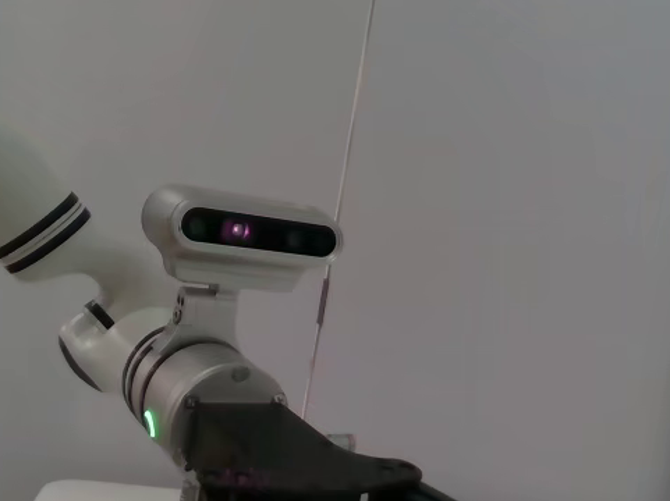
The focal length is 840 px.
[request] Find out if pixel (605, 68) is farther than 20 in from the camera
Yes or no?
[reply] yes
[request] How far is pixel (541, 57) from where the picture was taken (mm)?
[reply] 734 mm
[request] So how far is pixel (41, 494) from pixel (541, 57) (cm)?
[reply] 54.2 cm
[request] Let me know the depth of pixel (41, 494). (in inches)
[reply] 25.9 in
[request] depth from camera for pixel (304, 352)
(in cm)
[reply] 72.7 cm
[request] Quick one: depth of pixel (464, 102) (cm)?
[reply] 72.9 cm
